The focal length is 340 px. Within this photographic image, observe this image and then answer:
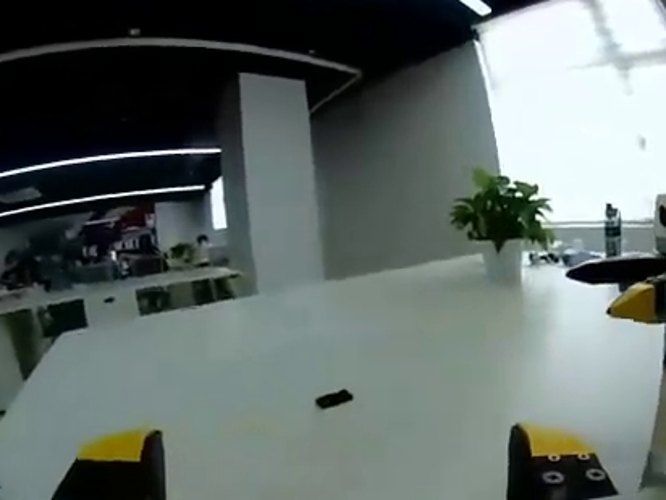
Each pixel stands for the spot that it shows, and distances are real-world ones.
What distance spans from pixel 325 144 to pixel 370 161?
82.4 cm

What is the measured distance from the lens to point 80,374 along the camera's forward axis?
467 mm

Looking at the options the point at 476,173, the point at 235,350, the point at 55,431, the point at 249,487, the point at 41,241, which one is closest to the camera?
the point at 249,487

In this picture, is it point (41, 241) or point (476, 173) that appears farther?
point (41, 241)

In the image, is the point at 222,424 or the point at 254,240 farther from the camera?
the point at 254,240

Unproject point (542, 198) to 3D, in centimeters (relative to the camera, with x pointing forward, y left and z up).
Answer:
(100.8, -71.3, 18.7)

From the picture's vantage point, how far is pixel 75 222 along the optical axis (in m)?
3.731

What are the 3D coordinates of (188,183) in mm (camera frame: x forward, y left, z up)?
(5066, 2289, 1082)

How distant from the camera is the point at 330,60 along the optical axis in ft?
9.881

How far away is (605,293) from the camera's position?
650 millimetres

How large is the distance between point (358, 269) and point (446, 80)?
2174 mm

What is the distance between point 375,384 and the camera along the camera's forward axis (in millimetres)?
401

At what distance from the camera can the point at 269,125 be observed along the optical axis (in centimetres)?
295.6

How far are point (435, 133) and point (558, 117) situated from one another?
1.116 meters

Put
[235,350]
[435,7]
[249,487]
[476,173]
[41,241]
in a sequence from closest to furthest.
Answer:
[249,487] → [235,350] → [476,173] → [435,7] → [41,241]

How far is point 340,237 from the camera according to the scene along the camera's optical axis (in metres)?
3.958

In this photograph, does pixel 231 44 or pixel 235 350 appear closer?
pixel 235 350

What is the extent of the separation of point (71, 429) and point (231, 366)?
27.3 cm

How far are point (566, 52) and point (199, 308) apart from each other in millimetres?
2847

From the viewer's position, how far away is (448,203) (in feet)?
9.169

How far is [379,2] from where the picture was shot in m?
2.260

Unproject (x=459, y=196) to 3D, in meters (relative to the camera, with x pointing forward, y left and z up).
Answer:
(2.696, -1.050, 0.452)

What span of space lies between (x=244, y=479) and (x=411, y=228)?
3046 mm
